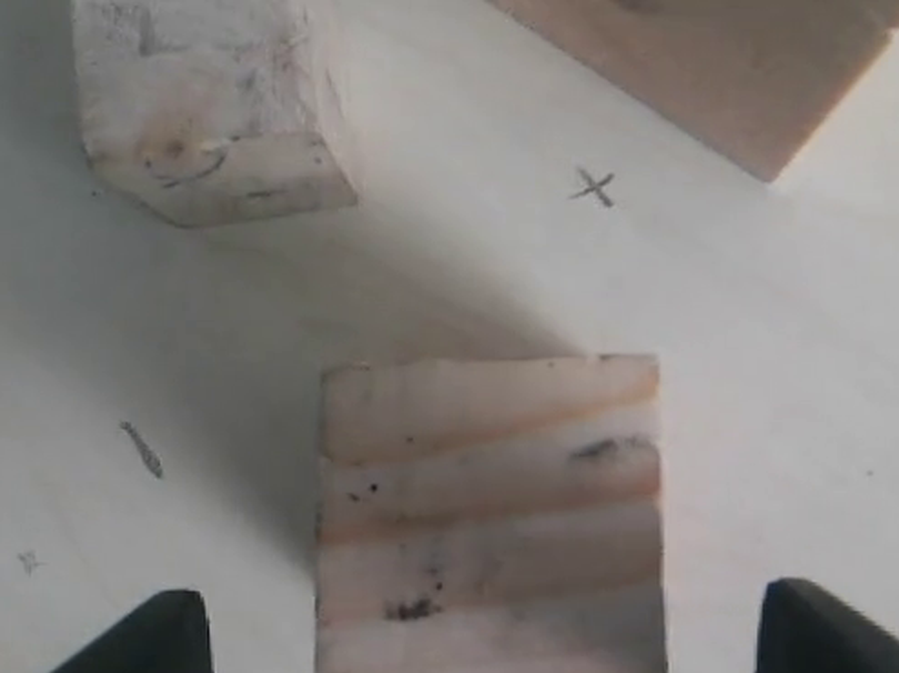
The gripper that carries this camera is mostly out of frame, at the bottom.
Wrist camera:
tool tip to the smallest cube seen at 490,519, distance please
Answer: Approximately 0.7 in.
